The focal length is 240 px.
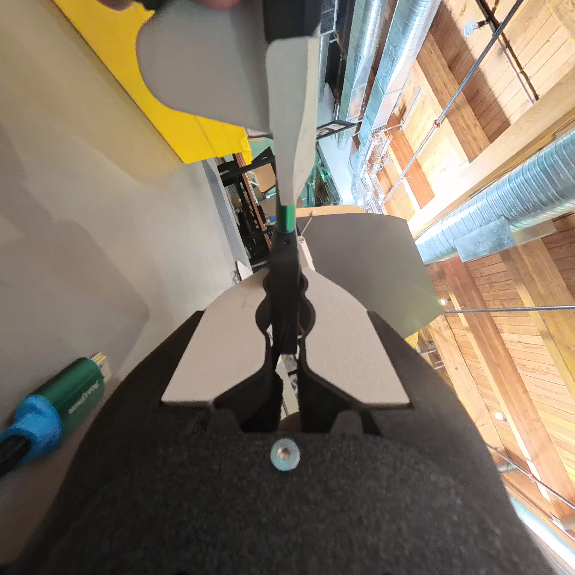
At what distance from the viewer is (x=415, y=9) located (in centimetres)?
242.0

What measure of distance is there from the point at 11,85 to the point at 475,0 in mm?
4066

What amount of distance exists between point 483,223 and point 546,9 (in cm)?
172.6

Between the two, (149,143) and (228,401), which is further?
(149,143)

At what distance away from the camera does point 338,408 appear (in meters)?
0.067

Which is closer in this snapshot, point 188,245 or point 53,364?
point 53,364

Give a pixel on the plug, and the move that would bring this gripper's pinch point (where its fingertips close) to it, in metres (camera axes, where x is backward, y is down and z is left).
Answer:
(286,219), offset (0.029, -0.023, 0.000)

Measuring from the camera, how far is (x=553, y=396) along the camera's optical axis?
3183 millimetres

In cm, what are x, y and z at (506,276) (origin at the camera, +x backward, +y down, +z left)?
(-323.1, -15.0, -293.8)

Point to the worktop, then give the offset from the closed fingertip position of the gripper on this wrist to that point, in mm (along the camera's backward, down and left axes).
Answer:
[62,217], offset (26, -24, 109)

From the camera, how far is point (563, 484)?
340.8cm

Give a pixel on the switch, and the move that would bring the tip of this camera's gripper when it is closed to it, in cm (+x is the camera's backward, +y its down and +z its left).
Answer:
(284, 279), offset (3.6, 0.6, 0.1)

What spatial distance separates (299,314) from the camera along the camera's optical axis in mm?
107

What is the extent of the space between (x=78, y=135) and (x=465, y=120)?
400.9 cm

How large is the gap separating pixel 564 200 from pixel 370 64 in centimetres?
348.5

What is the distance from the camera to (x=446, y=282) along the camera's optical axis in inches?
155.92

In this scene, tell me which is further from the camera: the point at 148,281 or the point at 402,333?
the point at 402,333

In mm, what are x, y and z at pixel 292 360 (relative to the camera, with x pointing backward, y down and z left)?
(-2402, 726, -49)

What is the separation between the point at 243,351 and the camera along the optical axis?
7.6 cm

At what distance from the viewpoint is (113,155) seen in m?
0.182
